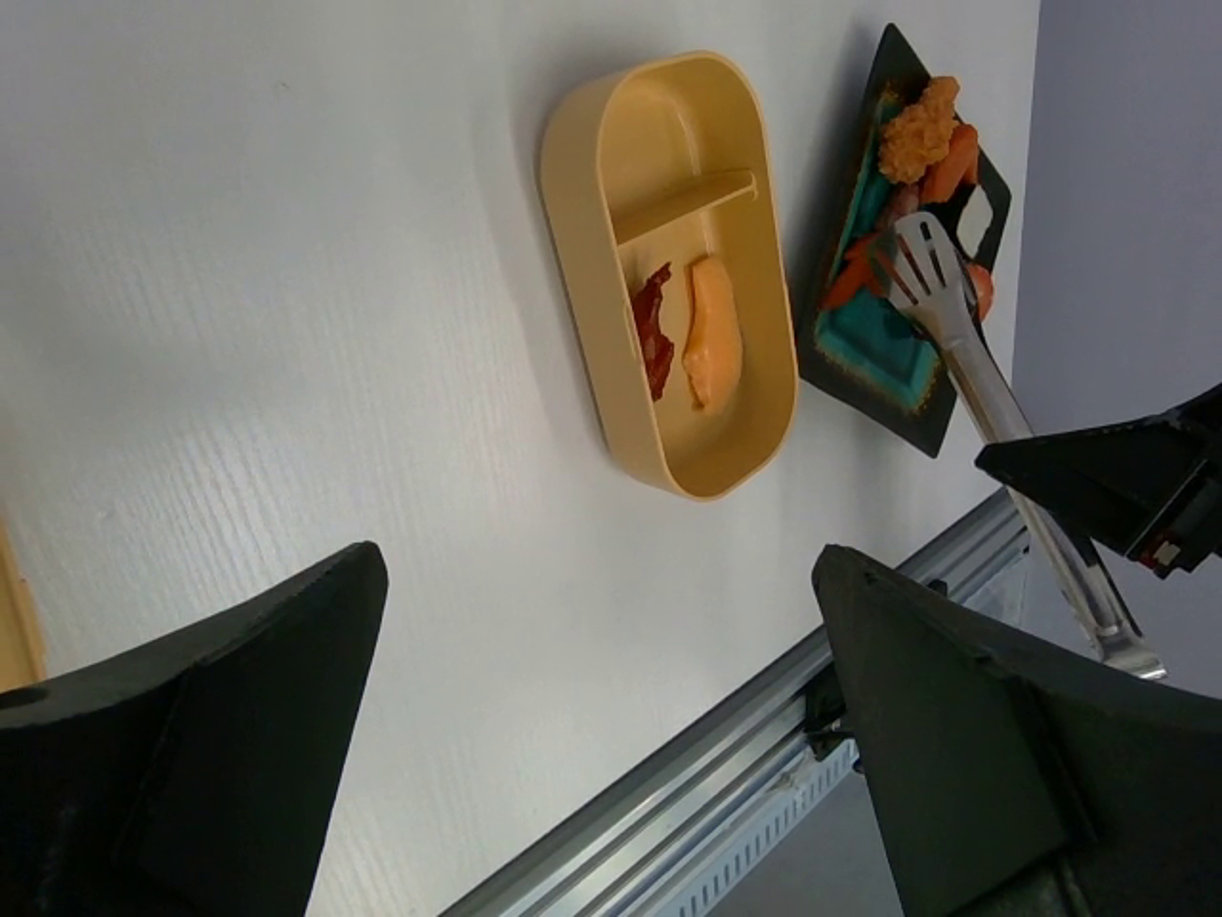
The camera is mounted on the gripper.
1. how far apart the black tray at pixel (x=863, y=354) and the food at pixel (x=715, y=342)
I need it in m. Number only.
0.149
